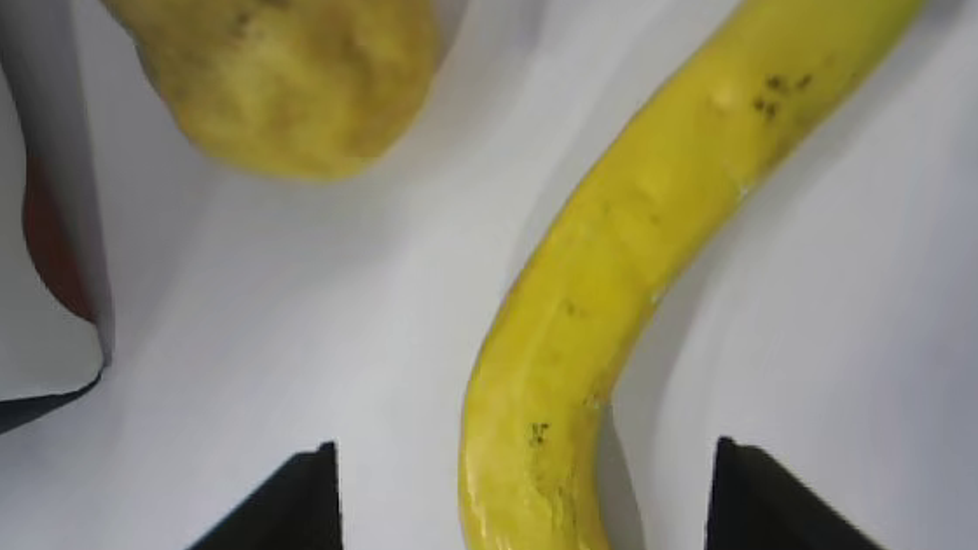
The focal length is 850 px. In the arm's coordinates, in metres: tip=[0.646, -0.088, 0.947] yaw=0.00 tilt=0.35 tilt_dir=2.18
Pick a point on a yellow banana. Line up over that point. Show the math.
Yellow banana: at (828, 13)
Spot straight below the gripper: (587, 376)
Offset right in the picture ≈ 0.053 m
Offset up in the picture ≈ 0.083 m
Picture right, in the arm's axes = (cos(yaw), sin(yaw)) = (cos(0.00), sin(0.00)) = (1.000, 0.000)
Picture up, in the arm's axes = (-sin(yaw), cos(yaw)) = (0.000, 1.000)
Move = offset right × picture right + offset up × picture up = 0.053 × (1.000, 0.000) + 0.083 × (0.000, 1.000) = (0.053, 0.083) m
Target = tip + move = (0.646, -0.088) + (0.053, 0.083) = (0.699, -0.005) m
Length of the move = √(0.053² + 0.083²) = 0.098 m
Lined up already (within 0.02 m)? 0.098 ≥ 0.02, so no
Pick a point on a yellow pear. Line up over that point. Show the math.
Yellow pear: at (289, 46)
Spot straight below the gripper: (587, 376)
Offset right in the picture ≈ -0.059 m
Offset up in the picture ≈ 0.074 m
Picture right, in the arm's axes = (cos(yaw), sin(yaw)) = (cos(0.00), sin(0.00)) = (1.000, 0.000)
Picture up, in the arm's axes = (-sin(yaw), cos(yaw)) = (0.000, 1.000)
Move = offset right × picture right + offset up × picture up = -0.059 × (1.000, 0.000) + 0.074 × (0.000, 1.000) = (-0.059, 0.074) m
Target = tip + move = (0.646, -0.088) + (-0.059, 0.074) = (0.587, -0.014) m
Length of the move = √((-0.059)² + 0.074²) = 0.095 m
Lined up already (within 0.02 m)? 0.095 ≥ 0.02, so no
